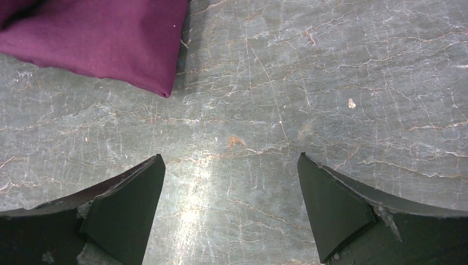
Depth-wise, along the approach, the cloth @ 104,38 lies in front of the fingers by fifteen centimetres.
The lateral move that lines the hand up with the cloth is thirteen centimetres to the left.
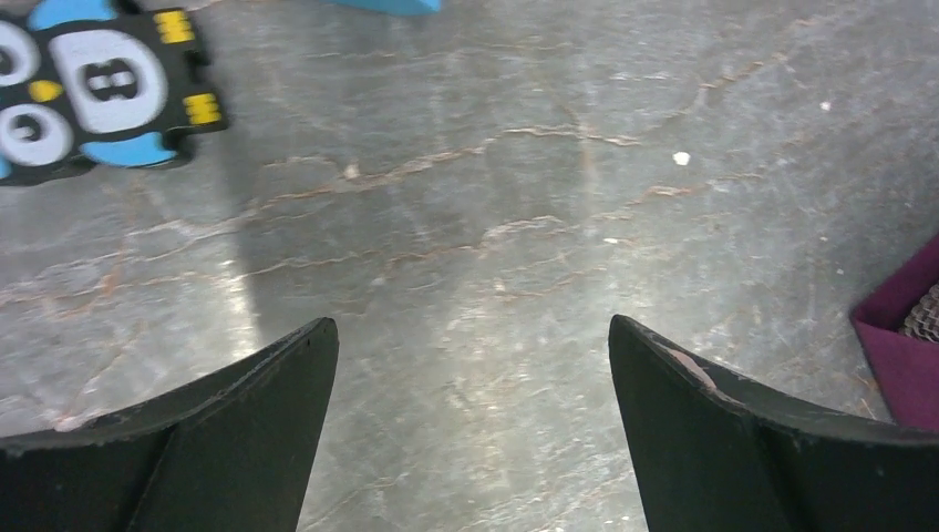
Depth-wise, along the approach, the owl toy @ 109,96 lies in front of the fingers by five centimetres.
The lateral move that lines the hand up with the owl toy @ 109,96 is eleven centimetres to the left.
